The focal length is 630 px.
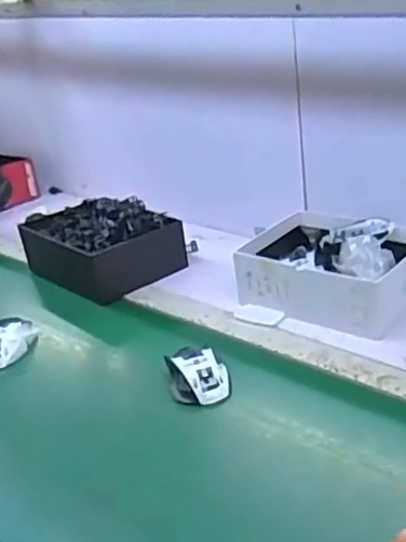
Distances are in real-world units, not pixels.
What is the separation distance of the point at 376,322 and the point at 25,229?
641 millimetres

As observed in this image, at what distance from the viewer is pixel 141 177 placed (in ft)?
5.312

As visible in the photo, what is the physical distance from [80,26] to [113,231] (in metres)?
0.625

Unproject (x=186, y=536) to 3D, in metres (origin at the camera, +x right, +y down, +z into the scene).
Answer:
(-0.017, 0.264, 0.604)

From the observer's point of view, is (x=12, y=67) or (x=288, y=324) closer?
(x=288, y=324)

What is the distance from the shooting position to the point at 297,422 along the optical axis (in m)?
0.704

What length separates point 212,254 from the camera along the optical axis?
1.156 meters

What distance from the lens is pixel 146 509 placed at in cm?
63.2

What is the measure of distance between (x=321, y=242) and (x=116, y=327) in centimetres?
34.0

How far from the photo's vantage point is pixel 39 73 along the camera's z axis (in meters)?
1.542

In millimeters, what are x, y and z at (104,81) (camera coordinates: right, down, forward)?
(-215, -421, 1526)

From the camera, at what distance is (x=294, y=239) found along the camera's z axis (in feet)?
3.346

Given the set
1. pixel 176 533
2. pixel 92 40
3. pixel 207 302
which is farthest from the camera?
pixel 92 40

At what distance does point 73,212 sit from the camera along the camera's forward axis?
3.885 feet

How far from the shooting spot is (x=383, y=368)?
2.484ft

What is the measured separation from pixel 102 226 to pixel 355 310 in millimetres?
467

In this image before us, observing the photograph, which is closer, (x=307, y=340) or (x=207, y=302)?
(x=307, y=340)

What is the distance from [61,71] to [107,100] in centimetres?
11.3

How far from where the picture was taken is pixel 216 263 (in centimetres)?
111.6

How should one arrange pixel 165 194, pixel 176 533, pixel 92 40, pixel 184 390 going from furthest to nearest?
1. pixel 165 194
2. pixel 92 40
3. pixel 184 390
4. pixel 176 533

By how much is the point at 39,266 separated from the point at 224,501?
634 mm

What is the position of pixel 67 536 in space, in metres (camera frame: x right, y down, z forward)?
(-0.131, 0.258, 0.605)
